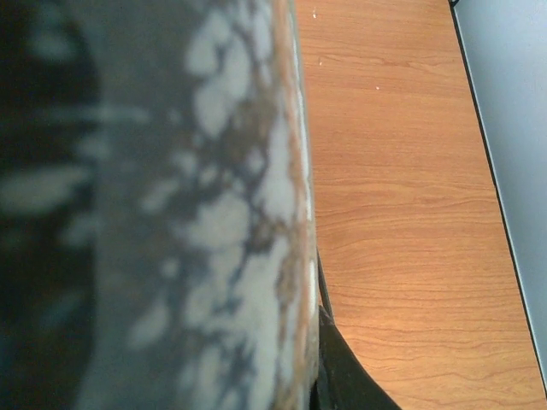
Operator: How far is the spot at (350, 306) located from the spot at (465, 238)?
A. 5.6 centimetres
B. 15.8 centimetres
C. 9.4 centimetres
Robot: B. 15.8 centimetres
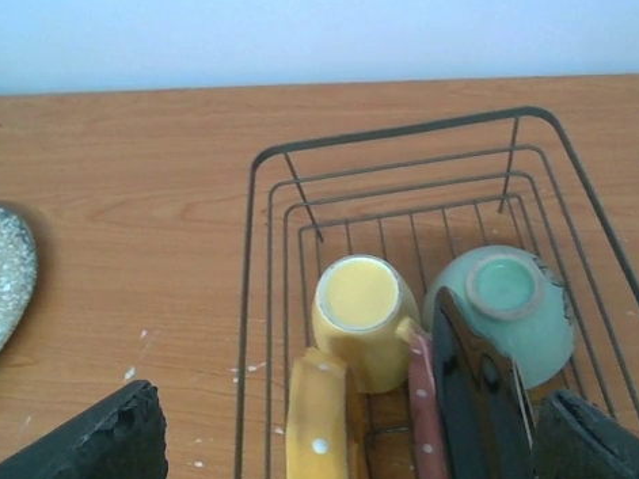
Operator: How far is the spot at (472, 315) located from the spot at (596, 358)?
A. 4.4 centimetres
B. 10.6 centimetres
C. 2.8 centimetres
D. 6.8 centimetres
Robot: B. 10.6 centimetres
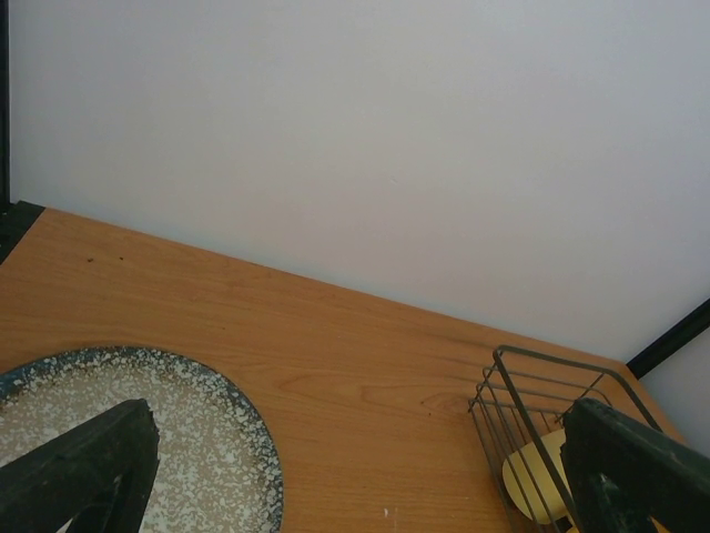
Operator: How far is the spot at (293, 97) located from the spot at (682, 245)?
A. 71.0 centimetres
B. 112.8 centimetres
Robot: A. 71.0 centimetres
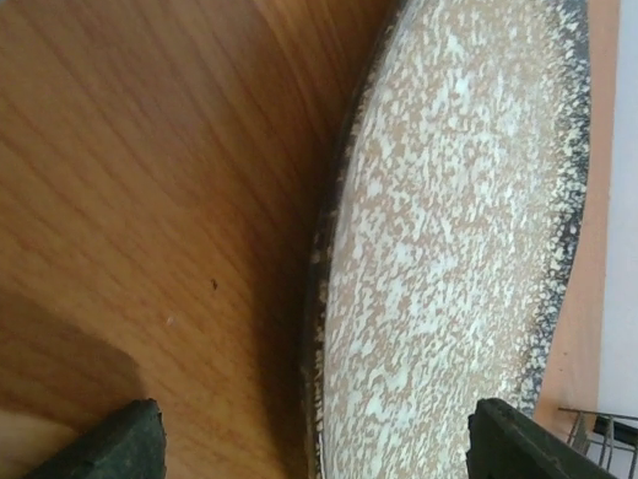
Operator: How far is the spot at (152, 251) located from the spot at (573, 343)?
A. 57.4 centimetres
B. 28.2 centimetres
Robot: A. 57.4 centimetres
